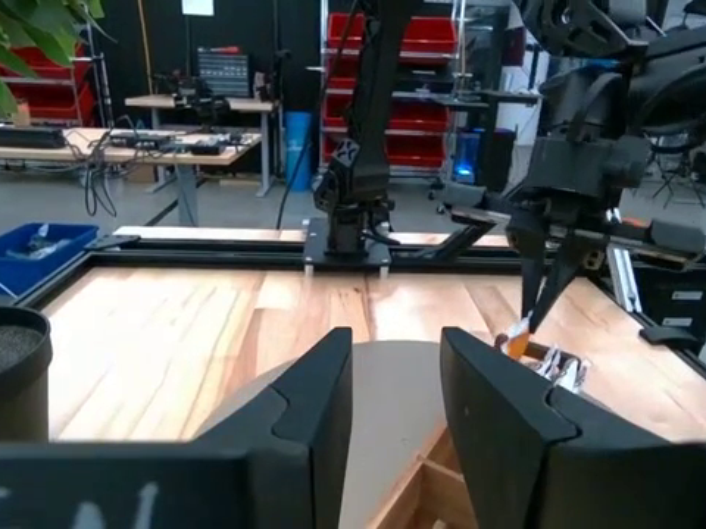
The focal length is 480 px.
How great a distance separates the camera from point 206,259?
69.0 centimetres

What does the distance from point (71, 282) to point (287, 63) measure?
373.1 cm

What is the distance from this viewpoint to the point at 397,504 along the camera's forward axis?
0.878 feet

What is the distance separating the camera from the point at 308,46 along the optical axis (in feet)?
12.91

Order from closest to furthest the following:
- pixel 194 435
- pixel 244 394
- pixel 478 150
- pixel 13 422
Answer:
1. pixel 13 422
2. pixel 194 435
3. pixel 244 394
4. pixel 478 150

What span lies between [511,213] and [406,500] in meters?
0.22

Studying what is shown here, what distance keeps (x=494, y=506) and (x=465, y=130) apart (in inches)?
159.21

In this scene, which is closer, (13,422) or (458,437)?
(458,437)

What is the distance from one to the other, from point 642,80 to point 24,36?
14.85 inches

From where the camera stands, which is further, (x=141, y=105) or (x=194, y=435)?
(x=141, y=105)

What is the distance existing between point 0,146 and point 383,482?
2214mm

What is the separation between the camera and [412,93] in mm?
4024

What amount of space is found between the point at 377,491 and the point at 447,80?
161.53 inches

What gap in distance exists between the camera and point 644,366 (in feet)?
1.63

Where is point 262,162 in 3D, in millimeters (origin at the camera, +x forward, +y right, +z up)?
(3822, -722, 817)

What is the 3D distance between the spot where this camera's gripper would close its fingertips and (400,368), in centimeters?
37.3

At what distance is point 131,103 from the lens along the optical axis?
11.531 feet

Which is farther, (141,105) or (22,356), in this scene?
(141,105)

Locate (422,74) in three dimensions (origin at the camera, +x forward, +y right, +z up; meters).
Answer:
(4.091, 0.603, 1.637)

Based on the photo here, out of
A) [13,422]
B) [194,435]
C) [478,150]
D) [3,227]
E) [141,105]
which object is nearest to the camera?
[13,422]

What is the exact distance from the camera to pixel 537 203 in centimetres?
35.5

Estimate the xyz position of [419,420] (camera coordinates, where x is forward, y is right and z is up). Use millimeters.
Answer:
(400, 57, -133)

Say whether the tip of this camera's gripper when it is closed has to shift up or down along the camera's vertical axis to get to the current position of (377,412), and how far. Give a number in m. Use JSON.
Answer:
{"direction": "down", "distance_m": 0.107}

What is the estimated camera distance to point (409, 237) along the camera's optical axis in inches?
31.92

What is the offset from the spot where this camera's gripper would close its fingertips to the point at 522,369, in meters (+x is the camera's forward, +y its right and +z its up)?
(-0.029, 0.018, 0.002)

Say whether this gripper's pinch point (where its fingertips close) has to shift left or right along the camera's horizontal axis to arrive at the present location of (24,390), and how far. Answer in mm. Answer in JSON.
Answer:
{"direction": "left", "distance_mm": 224}

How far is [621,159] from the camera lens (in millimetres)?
307
